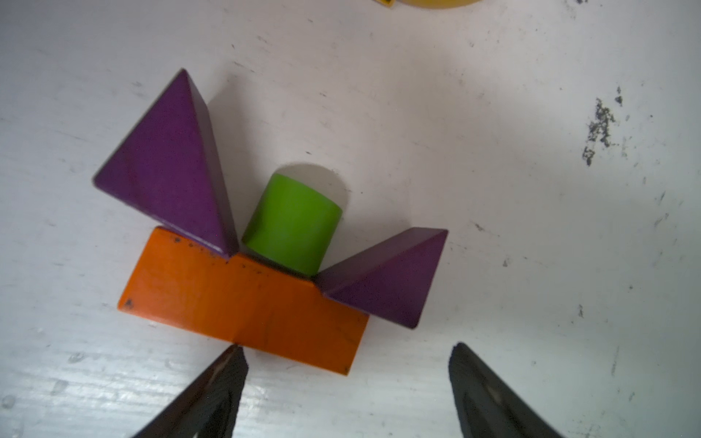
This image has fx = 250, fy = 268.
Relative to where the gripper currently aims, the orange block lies 4.0 cm to the left and 2.0 cm up.
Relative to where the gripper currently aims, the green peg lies 2.2 cm to the left and 4.3 cm up.
